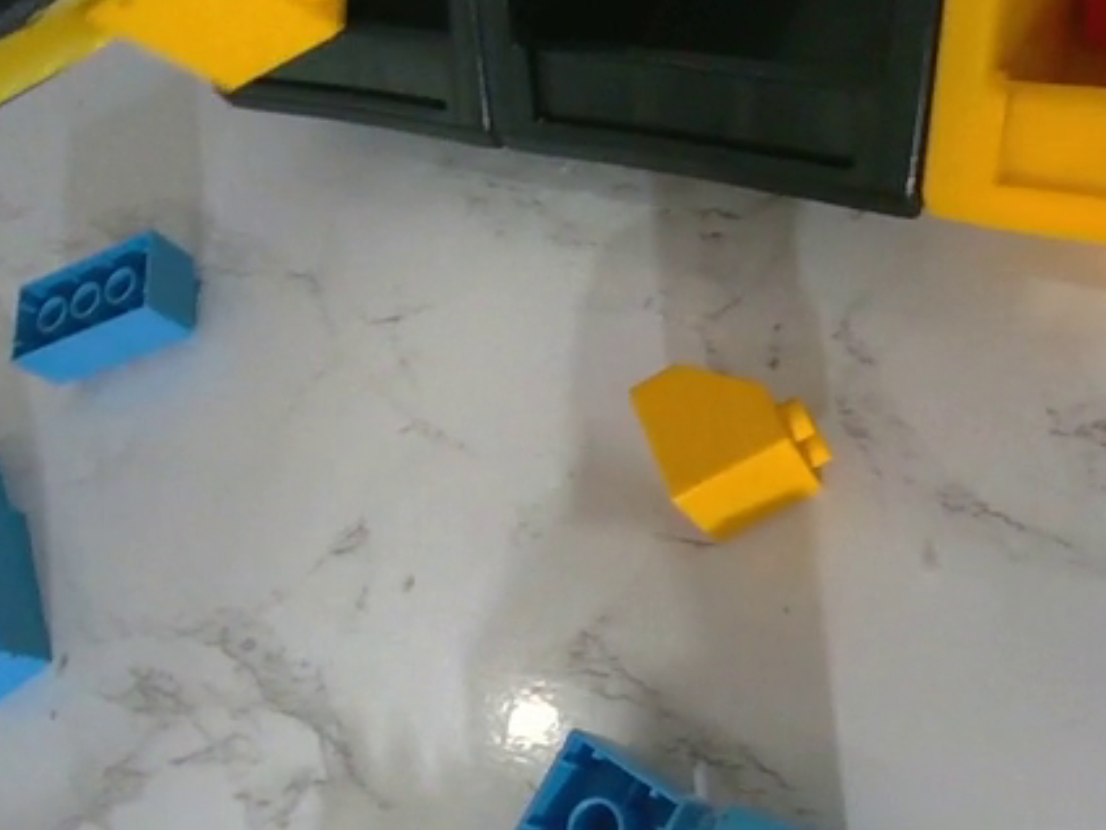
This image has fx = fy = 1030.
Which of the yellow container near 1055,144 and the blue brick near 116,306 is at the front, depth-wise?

The yellow container

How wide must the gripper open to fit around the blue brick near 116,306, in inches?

1.5 in

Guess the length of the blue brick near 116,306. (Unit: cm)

7.0 cm

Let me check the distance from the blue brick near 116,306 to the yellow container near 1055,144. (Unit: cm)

29.6 cm

